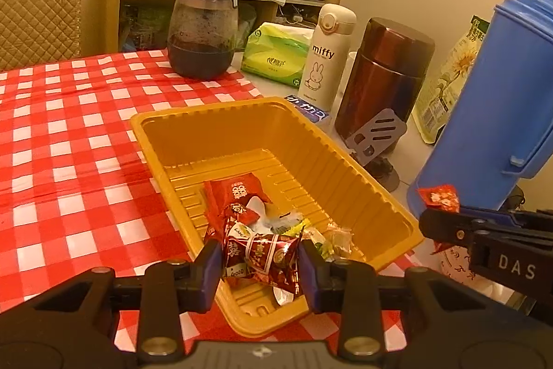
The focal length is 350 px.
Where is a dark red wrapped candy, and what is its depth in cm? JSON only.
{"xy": [270, 257], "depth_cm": 14.9}
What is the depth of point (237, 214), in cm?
33.5
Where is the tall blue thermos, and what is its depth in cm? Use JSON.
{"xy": [511, 101], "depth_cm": 29.3}
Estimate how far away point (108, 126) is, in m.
0.451
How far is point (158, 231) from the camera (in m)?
0.331
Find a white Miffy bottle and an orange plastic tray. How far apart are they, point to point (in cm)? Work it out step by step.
White Miffy bottle: pixel (324, 55), depth: about 54.1 cm
Orange plastic tray: pixel (368, 190), depth: about 35.6 cm
Gap across the image: about 20.4 cm
Depth gap = 54.1 - 35.6 = 18.5 cm
Total distance = sqrt(gap across the image^2 + depth gap^2) = sqrt(20.4^2 + 18.5^2) = 27.5 cm
